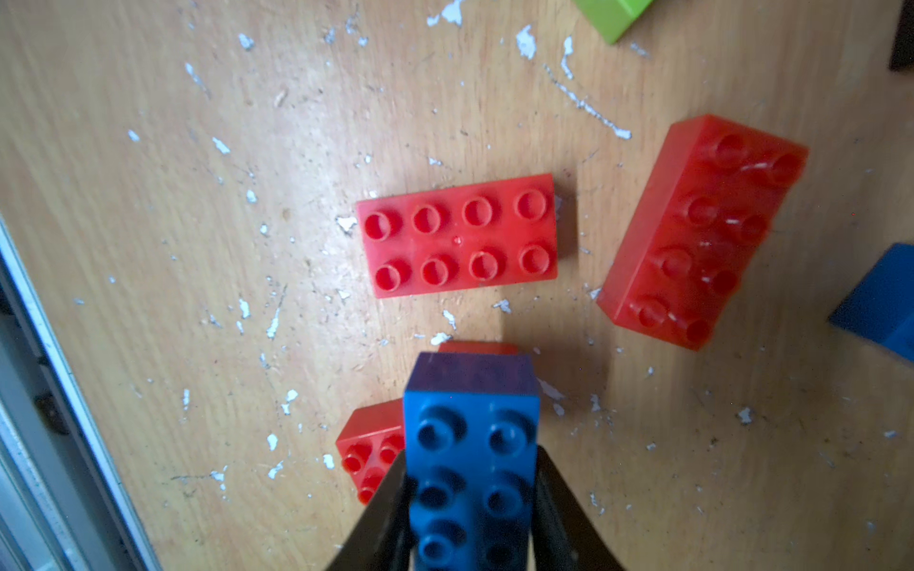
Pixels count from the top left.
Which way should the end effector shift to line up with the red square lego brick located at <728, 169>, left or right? right
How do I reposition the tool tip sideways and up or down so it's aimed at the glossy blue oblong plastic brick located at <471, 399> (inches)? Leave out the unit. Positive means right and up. 0.1, 1.3
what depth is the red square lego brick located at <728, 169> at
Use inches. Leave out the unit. 3.5
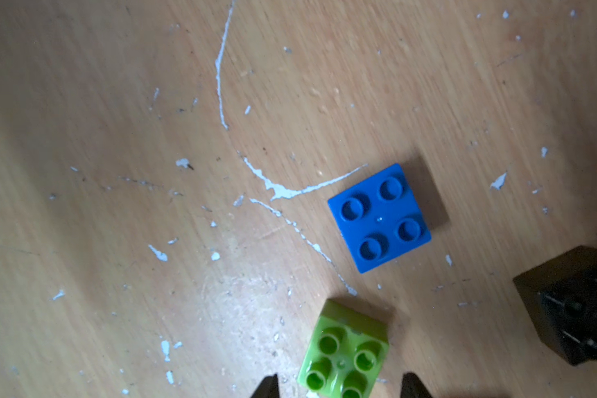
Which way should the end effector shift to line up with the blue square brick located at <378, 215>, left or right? right
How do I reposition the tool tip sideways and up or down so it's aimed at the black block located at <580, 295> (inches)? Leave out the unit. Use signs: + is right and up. 3.6, 0.9
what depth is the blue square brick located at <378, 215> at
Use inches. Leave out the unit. 4.3
